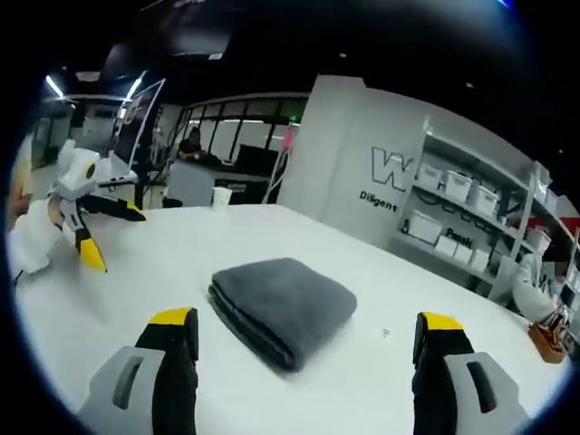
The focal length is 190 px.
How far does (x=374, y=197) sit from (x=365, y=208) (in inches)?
7.92

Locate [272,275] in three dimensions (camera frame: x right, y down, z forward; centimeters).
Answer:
(-4.5, 8.4, 31.1)

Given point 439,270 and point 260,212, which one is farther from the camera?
point 439,270

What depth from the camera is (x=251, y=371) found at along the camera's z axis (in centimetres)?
17.8

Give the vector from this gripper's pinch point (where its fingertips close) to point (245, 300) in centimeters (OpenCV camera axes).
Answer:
(-8.5, 4.7, 11.3)

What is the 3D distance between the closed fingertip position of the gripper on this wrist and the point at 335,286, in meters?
0.212

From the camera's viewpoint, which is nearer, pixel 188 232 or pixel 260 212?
pixel 188 232

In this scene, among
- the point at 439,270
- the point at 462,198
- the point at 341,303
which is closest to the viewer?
the point at 341,303

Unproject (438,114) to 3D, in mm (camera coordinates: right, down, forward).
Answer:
(1893, -1511, 1779)

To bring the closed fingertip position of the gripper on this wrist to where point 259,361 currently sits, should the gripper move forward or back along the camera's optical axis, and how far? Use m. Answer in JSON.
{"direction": "forward", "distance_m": 0.069}

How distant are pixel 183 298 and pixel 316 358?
0.725 ft

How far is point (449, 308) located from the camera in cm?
44.0

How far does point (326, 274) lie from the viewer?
48.4cm

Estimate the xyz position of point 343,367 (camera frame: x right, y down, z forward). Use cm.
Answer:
(6.4, 20.4, 21.5)

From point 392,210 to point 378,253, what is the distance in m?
1.744

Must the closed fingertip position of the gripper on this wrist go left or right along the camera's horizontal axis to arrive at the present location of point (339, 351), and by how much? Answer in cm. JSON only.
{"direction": "right", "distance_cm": 5.0}

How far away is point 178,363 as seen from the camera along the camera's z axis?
6.1 cm

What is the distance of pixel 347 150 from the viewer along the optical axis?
2441mm

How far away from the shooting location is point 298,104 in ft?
10.210

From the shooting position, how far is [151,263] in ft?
0.936

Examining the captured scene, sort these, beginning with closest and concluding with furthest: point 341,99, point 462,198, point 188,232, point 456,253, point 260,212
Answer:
point 188,232 < point 260,212 < point 462,198 < point 456,253 < point 341,99

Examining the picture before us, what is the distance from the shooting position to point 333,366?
0.214 metres

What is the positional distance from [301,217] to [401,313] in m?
0.679

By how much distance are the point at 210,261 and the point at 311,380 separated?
302 mm

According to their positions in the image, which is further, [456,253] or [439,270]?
[439,270]

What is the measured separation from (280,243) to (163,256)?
0.346 m

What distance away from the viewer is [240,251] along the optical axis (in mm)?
460
